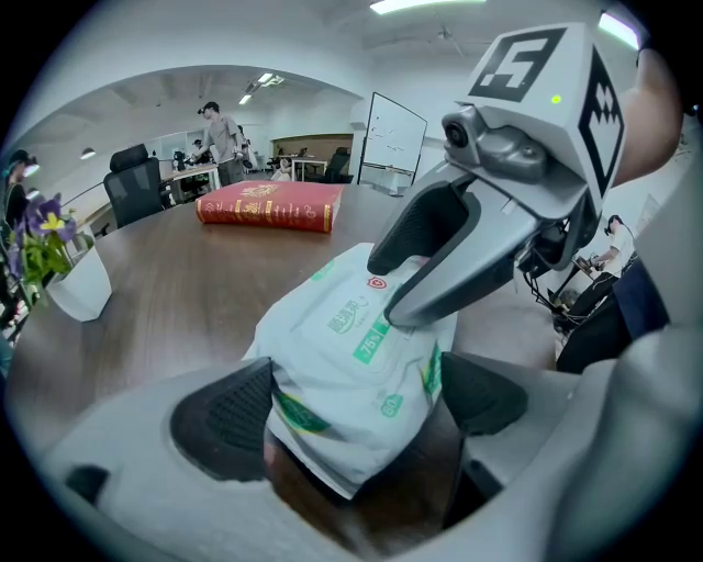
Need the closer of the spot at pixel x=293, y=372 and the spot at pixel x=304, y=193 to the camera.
The spot at pixel x=293, y=372
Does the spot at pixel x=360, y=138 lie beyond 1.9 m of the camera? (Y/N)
Y
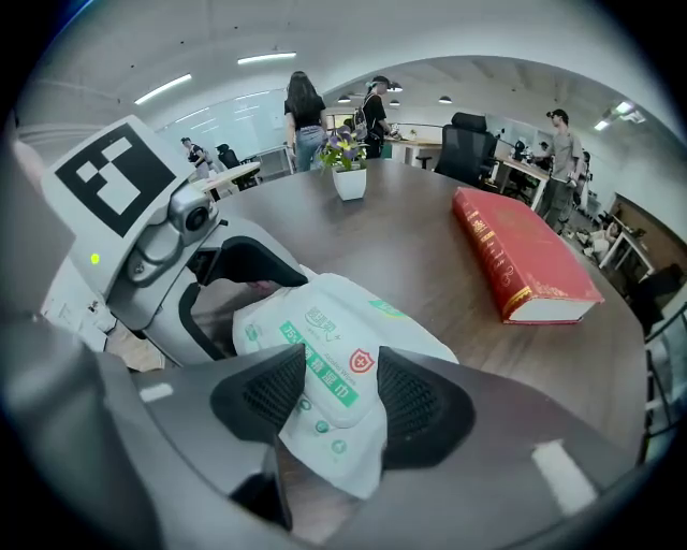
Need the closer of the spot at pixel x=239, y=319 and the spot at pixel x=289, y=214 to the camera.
The spot at pixel x=239, y=319
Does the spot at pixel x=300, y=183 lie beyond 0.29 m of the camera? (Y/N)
Y
